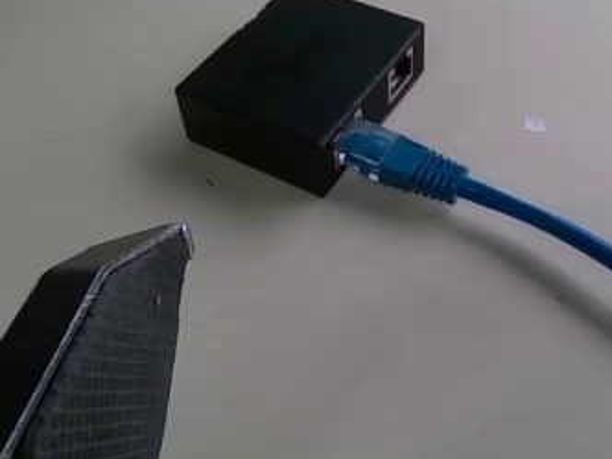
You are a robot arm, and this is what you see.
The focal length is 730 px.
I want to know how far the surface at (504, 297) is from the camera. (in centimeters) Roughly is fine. 16 cm or so.
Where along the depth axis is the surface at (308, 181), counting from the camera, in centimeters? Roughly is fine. 19 cm or so.
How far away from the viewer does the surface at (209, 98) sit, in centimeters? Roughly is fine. Close to 19 cm.
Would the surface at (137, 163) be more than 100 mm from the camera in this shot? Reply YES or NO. YES
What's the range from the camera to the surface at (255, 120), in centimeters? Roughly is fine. Looks like 18 cm.
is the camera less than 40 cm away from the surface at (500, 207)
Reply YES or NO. YES
